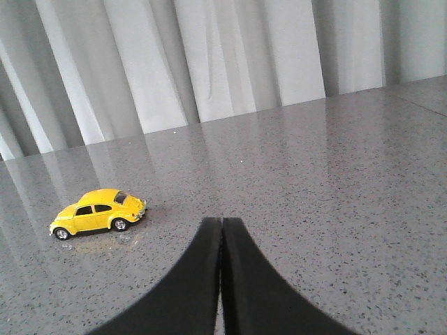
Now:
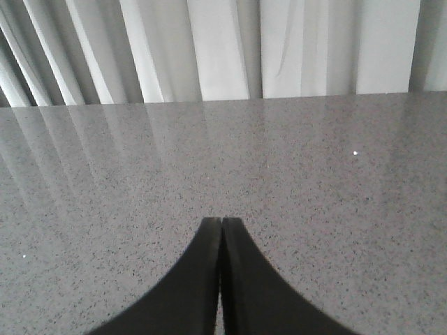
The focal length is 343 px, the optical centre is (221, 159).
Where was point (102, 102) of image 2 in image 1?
[41, 152]
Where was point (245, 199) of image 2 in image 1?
[182, 186]
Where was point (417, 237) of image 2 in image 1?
[342, 178]
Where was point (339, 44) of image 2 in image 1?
[258, 63]
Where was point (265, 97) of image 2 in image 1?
[202, 121]
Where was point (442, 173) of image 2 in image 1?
[360, 136]
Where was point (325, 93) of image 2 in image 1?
[255, 110]
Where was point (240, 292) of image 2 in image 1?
on the gripper
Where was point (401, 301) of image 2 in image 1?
[332, 221]
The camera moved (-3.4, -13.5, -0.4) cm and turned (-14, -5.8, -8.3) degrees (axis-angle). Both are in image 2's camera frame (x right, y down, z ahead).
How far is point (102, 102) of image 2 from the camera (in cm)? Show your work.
Same point in image 1: (41, 152)
Lens distortion: small
With the camera's turn undone = (41, 152) rotated by (14, 5.8, 8.3) degrees = (85, 45)
Disparity in y = 45 - 102 = -57 px
Pixels from centre = 45 - 159 = -114 px
Depth = (focal length * move down - pixels from centre * move ahead) / disparity = (343 * (-13.5) - (-114) * (-0.4)) / (-57) = (-4630.5 - 45.6) / (-57) = -4676.1 / (-57) = 82.0 cm
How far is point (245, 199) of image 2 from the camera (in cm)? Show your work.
Same point in image 1: (182, 186)
Lens distortion: small
With the camera's turn undone = (182, 186) rotated by (14, 5.8, 8.3) degrees = (219, 98)
Disparity in y = 98 - 199 = -101 px
Pixels from centre = 98 - 159 = -61 px
Depth = (focal length * move down - pixels from centre * move ahead) / disparity = (343 * (-13.5) - (-61) * (-0.4)) / (-101) = (-4630.5 - 24.4) / (-101) = -4654.9 / (-101) = 46.1 cm
